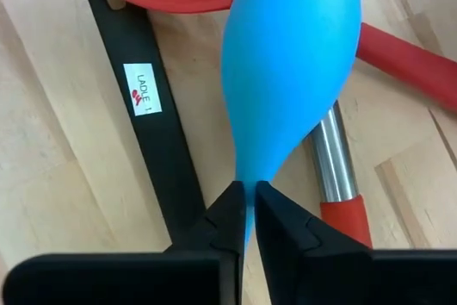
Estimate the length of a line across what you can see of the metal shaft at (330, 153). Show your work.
Actual size ~ 1.6 cm
Opposite edges: (314, 157), (348, 150)
Size in pixels = sqrt((348 - 314)**2 + (157 - 150)**2) = 35 px
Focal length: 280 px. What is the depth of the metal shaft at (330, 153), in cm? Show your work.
Distance = focal length * actual size / size in pixels = 280 * 1.6 / 35 = 12.8 cm
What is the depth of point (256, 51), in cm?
9.1
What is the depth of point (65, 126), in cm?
12.7
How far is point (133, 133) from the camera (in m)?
0.13
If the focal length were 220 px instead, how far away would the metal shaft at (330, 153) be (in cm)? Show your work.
Distance = focal length * actual size / size in pixels = 220 * 1.6 / 35 = 10.1 cm
